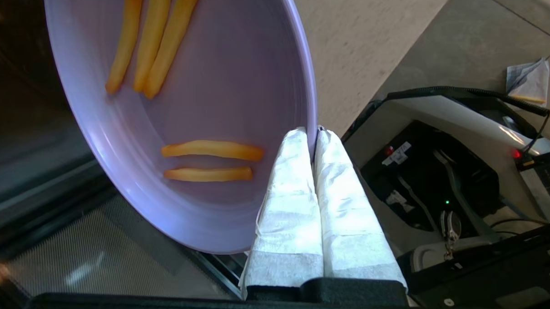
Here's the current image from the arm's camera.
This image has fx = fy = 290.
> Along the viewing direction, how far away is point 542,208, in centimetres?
72.3 cm
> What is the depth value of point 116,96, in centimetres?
21.3 cm
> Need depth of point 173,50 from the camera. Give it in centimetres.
17.9 cm
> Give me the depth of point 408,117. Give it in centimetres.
83.9 cm
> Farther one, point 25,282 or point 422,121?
point 422,121
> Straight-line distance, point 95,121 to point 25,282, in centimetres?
24.7 cm
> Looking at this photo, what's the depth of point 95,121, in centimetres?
21.0 cm
